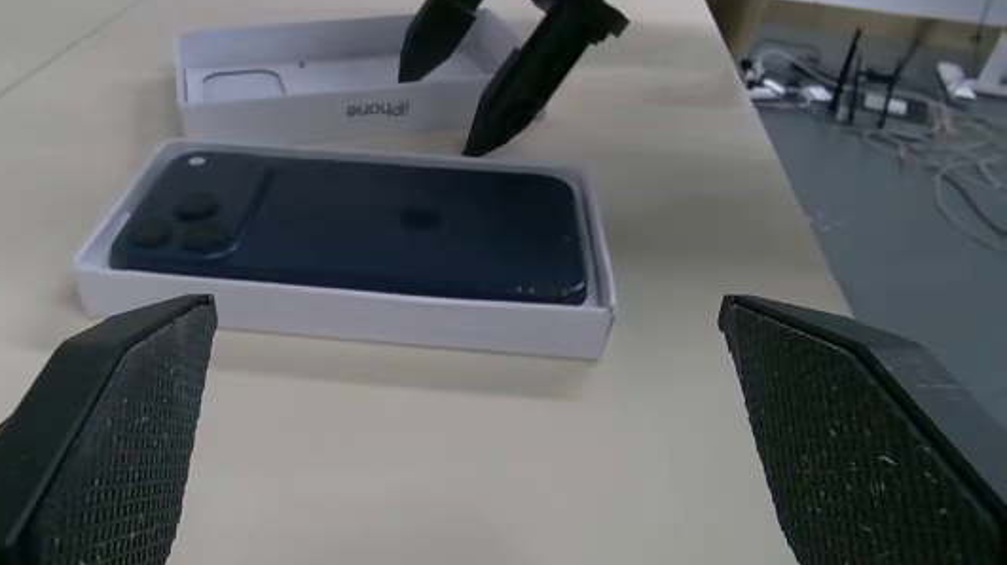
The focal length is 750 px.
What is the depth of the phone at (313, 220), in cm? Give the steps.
True span ≈ 14.8 cm
Edges: (139, 206), (585, 243)
Span in pixels = √((585 - 139)² + (243 - 206)²) = 448 px
Distance from the camera = focal length · true span / span in pixels = 750 · 14.8 / 448 = 24.8 cm
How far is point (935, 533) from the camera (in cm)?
6.2
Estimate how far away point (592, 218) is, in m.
0.255
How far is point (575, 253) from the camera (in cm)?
23.7
